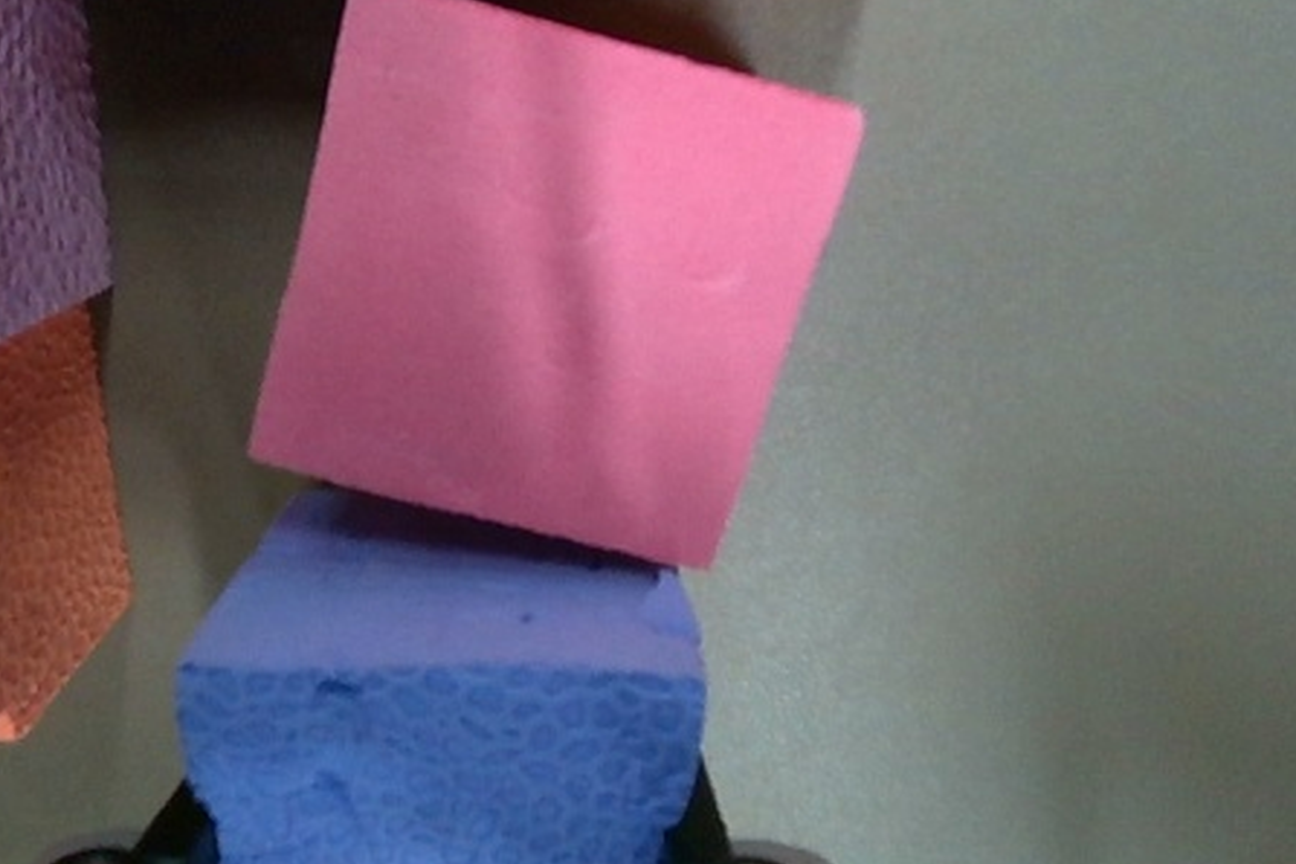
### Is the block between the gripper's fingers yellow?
No, it's blue.

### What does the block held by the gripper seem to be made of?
It seems to be made of soft foam.

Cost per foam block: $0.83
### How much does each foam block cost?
Each foam block costs $0.83.

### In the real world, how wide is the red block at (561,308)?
5.8 centimeters

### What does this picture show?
A gripper holds a blue block against a pink one, with purple and orange textured pieces at the left on a plain grey-green surface.

